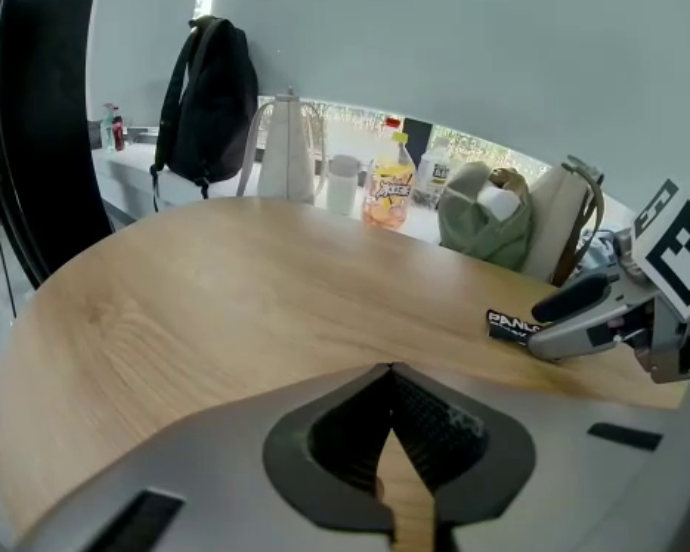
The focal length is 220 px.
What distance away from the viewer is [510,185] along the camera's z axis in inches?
14.17

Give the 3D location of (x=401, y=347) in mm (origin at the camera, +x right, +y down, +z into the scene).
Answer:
(46, 61, 180)

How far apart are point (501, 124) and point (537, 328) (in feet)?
1.516

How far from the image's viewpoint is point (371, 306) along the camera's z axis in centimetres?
21.4

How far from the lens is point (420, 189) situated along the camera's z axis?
0.416 m

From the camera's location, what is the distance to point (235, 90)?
467 millimetres

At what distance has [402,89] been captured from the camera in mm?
413

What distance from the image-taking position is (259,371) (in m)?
0.156

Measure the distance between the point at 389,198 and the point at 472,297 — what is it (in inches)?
10.40

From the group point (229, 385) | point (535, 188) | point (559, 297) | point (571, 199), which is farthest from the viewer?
point (535, 188)

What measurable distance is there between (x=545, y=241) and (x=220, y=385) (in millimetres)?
475

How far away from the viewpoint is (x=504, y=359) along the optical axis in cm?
17.0

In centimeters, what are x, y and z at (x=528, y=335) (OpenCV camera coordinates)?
(18.9, 6.8, 18.4)

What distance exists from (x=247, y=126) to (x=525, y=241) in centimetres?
74.2

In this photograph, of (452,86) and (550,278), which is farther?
(452,86)

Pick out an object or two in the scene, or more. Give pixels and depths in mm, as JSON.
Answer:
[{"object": "wrapper", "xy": [511, 325], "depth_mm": 194}]

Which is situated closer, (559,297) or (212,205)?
(559,297)

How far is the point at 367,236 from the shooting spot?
0.314 meters
